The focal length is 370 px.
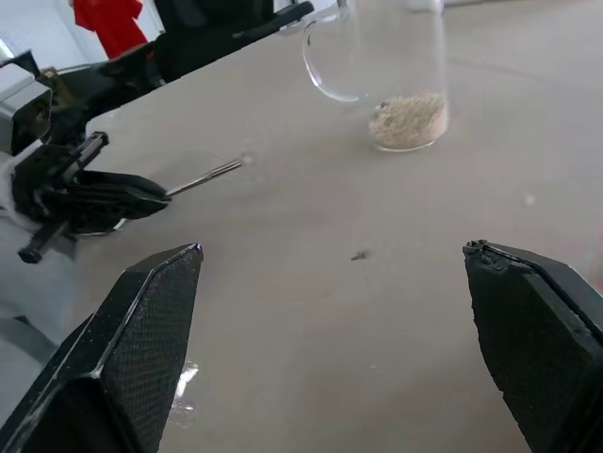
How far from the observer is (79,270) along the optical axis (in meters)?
0.264

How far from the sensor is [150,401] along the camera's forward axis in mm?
66

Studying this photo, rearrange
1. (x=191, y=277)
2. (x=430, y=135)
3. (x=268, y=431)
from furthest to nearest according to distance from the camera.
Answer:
1. (x=430, y=135)
2. (x=268, y=431)
3. (x=191, y=277)

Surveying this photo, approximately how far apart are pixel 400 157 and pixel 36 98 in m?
0.243

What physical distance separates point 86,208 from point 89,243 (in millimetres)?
36

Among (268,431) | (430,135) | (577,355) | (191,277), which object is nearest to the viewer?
(577,355)

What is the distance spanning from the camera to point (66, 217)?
26.5 centimetres

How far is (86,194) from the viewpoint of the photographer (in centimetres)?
25.7

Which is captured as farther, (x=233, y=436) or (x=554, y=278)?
(x=233, y=436)

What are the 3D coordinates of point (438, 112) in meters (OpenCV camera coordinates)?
(0.092, -0.073, 0.242)

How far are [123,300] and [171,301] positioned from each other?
1.2cm

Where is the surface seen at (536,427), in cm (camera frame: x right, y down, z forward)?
(4.4, 3.7, 6.7)

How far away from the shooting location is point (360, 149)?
0.266 m

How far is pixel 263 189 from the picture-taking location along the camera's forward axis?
268 millimetres

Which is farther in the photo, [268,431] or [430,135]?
[430,135]

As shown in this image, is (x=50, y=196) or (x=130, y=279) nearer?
(x=130, y=279)

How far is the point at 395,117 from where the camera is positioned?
248mm

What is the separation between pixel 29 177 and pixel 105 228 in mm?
59

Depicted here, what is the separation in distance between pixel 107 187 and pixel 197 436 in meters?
0.184

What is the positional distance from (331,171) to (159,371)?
0.206 metres

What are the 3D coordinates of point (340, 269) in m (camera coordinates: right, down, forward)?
(0.021, 0.022, 0.183)

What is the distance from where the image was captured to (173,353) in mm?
77

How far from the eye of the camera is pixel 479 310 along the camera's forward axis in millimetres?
89
